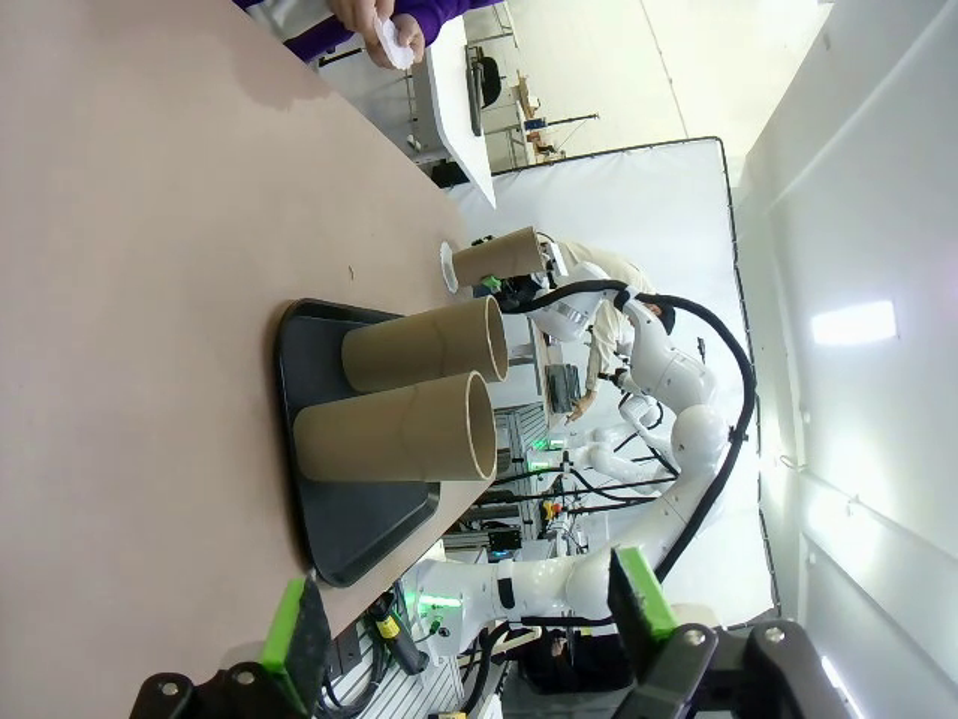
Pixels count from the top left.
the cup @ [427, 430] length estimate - 16.7 centimeters
